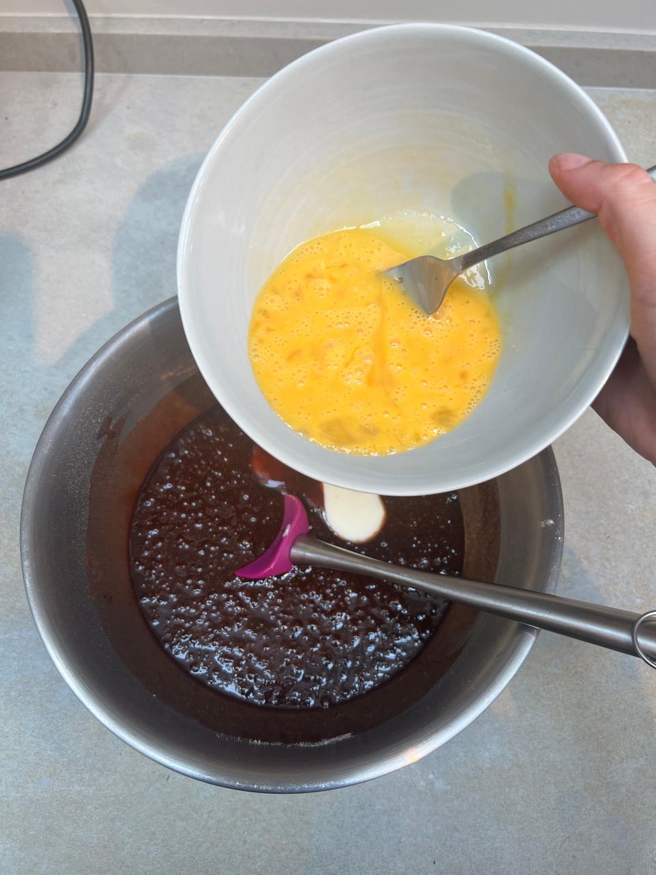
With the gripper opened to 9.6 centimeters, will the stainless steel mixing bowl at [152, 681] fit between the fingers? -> no
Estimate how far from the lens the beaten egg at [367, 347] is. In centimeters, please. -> 36.7 centimeters
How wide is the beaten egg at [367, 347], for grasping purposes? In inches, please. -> 3.8 inches
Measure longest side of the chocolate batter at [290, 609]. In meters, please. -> 0.145 meters
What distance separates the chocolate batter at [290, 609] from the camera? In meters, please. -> 0.429 meters
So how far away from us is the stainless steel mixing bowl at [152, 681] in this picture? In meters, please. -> 0.413 meters
